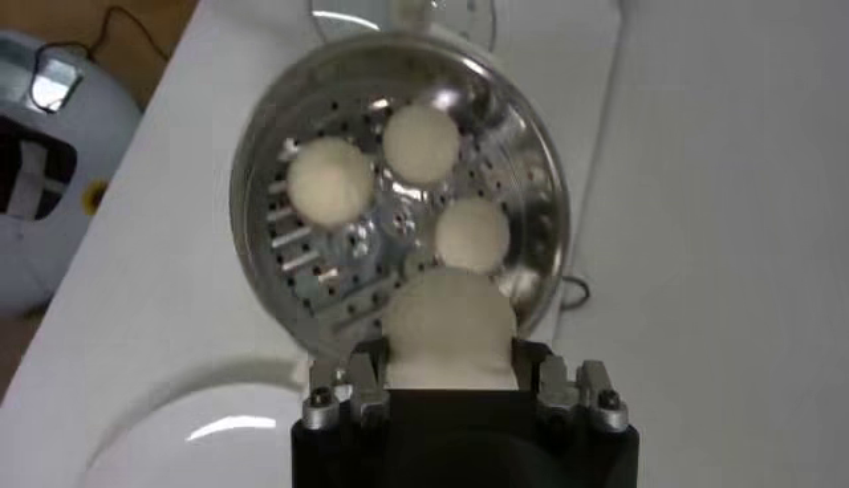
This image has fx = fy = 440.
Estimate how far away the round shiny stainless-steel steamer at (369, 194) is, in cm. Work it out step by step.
Actual span ~ 28.6 cm
Edges: (231, 211), (560, 171)
Span in pixels = sqrt((560 - 231)**2 + (211 - 171)**2) = 331 px
Distance = focal length * actual span / span in pixels = 440 * 28.6 / 331 = 38.0 cm
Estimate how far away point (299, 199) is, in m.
0.37
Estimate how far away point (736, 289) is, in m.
0.41
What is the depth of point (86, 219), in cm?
87.7
